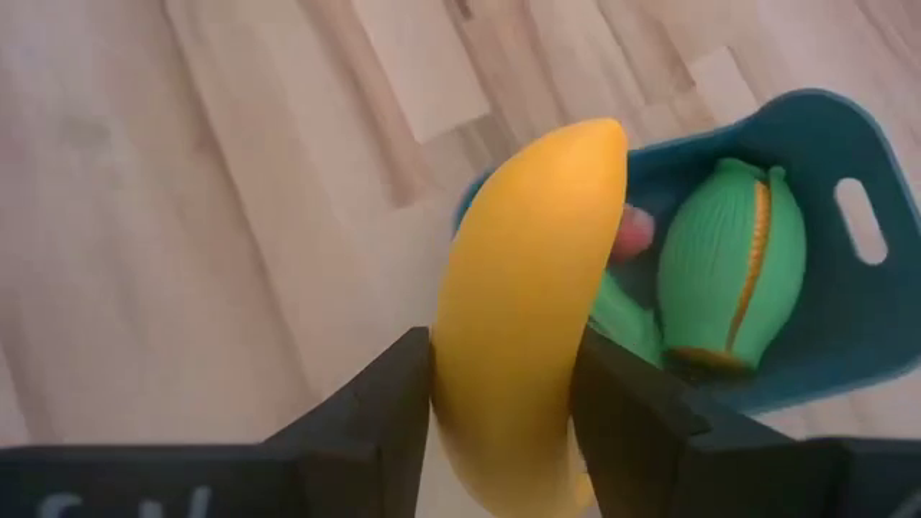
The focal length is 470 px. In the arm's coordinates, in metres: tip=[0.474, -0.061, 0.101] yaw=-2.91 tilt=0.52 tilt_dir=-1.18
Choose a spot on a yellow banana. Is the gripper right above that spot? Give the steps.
Yellow banana: at (525, 259)
Spot straight below the gripper: (501, 341)
Error right in the image ≈ 0.004 m
Error up in the image ≈ 0.014 m
Image right, in the arm's axes = (cos(yaw), sin(yaw)) = (cos(-2.91), sin(-2.91)) = (-0.973, -0.230)
Image up, in the arm's axes = (-sin(yaw), cos(yaw)) = (0.230, -0.973)
Move = error right * image right + error up * image up = 0.004 * (-0.973, -0.230) + 0.014 * (0.230, -0.973) = (-0.001, -0.015) m
New position = tip + move = (0.474, -0.061) + (-0.001, -0.015) = (0.473, -0.076) m
Length of the move = sqrt((-0.001)^2 + (-0.015)^2) = 0.015 m
Lined up (within 0.02 m)? 0.015 < 0.02, so yes
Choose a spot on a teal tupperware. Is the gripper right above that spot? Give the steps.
Teal tupperware: at (849, 173)
Spot straight below the gripper: (501, 341)
Error right in the image ≈ 0.135 m
Error up in the image ≈ 0.064 m
Image right, in the arm's axes = (cos(yaw), sin(yaw)) = (cos(-2.91), sin(-2.91)) = (-0.973, -0.230)
Image up, in the arm's axes = (-sin(yaw), cos(yaw)) = (0.230, -0.973)
Move = error right * image right + error up * image up = 0.135 * (-0.973, -0.230) + 0.064 * (0.230, -0.973) = (-0.117, -0.093) m
New position = tip + move = (0.474, -0.061) + (-0.117, -0.093) = (0.357, -0.154) m
Length of the move = sqrt((-0.117)^2 + (-0.093)^2) = 0.149 m
Lined up (within 0.02 m)? 0.149 >= 0.02, so no
